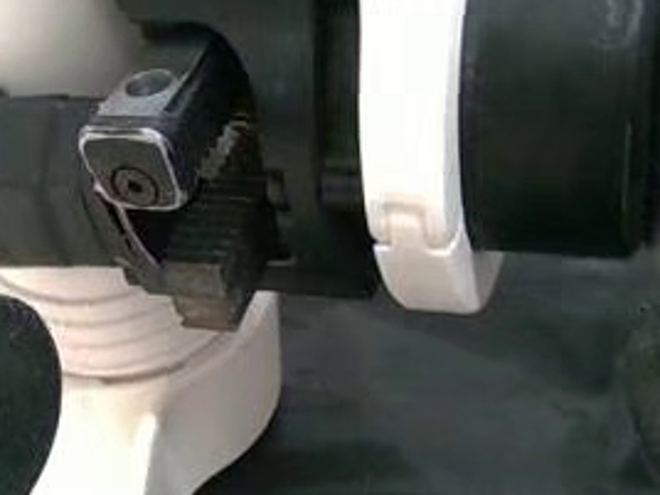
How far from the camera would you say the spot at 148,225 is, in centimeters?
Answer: Approx. 12 centimeters.
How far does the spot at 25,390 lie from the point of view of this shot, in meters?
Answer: Approx. 0.09 meters.
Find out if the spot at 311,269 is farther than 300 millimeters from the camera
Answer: No.
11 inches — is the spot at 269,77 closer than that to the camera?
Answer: Yes.
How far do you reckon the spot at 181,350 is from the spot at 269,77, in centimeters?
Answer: Approx. 8 centimeters.
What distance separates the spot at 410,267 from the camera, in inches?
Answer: Approx. 5 inches.
